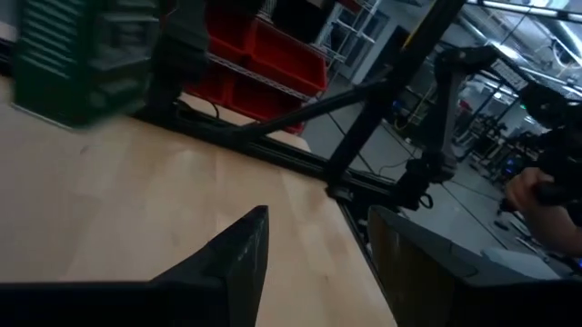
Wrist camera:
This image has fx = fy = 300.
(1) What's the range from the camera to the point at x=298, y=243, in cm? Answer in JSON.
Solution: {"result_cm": 42.3}
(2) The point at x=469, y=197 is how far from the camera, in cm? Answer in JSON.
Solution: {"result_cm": 458.0}
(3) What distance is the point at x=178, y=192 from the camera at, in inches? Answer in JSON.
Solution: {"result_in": 15.2}
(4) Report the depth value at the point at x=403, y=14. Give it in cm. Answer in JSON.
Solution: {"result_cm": 420.0}
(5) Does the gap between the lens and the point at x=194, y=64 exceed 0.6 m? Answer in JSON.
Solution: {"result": false}
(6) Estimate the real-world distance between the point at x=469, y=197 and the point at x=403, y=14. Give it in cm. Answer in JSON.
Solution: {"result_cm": 295.8}
